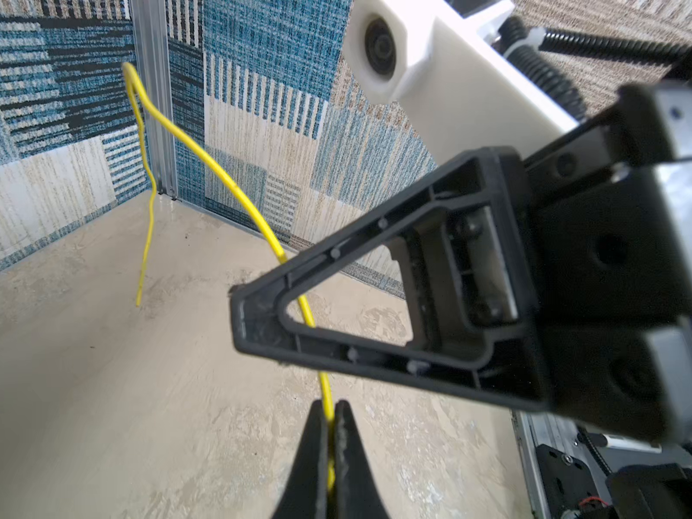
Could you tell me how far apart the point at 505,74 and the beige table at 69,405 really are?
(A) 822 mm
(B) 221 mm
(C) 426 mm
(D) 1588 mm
C

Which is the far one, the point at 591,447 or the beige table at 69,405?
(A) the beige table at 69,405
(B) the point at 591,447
B

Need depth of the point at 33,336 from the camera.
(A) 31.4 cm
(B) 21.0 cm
A

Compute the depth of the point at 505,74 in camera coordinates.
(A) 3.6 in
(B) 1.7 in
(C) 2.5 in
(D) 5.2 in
A

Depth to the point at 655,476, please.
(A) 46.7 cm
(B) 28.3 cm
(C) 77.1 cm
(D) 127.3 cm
B

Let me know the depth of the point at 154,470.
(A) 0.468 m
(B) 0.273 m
B

